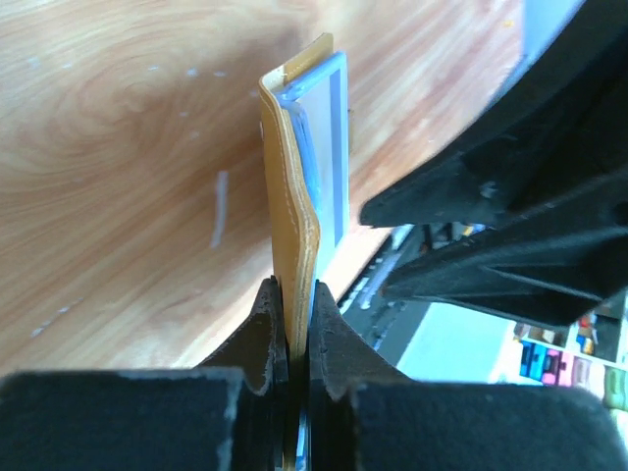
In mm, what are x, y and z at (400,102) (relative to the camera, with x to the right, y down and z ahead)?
(62, -96, 307)

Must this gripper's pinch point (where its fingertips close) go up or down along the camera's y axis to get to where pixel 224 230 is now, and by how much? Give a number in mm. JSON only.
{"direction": "up", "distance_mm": 21}

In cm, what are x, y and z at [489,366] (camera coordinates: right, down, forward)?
(30.8, 23.1, 74.9)

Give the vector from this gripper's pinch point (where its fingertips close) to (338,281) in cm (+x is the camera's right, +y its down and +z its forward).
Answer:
(2.1, 1.1, 12.8)

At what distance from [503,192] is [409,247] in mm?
175

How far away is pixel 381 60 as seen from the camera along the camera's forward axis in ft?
0.907

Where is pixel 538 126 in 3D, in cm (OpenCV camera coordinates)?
(8.4, -4.1, 16.1)

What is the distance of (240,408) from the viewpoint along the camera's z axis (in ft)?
0.106

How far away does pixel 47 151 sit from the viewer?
0.410 ft

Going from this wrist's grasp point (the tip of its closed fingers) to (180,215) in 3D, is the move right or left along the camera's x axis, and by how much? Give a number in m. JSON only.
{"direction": "left", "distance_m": 0.048}

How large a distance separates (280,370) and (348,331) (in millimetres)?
26

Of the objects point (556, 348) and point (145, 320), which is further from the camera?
point (556, 348)

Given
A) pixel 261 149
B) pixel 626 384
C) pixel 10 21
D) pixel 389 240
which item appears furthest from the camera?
pixel 626 384

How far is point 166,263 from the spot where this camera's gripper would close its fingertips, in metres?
0.057

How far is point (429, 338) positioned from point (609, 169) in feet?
1.041

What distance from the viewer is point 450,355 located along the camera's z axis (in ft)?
1.729

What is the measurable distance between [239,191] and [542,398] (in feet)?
0.560

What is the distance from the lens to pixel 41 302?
13.0cm

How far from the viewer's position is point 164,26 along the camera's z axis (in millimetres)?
149

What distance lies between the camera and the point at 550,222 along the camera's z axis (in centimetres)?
14.1

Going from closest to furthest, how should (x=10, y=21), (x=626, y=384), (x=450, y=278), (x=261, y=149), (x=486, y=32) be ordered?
(x=10, y=21) → (x=450, y=278) → (x=261, y=149) → (x=486, y=32) → (x=626, y=384)

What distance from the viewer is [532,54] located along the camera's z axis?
0.618m

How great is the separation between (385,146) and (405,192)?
133 millimetres

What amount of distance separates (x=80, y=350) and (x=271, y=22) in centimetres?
15.7

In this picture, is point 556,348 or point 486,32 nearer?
point 486,32

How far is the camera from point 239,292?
0.669 feet

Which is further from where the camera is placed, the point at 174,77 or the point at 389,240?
the point at 389,240
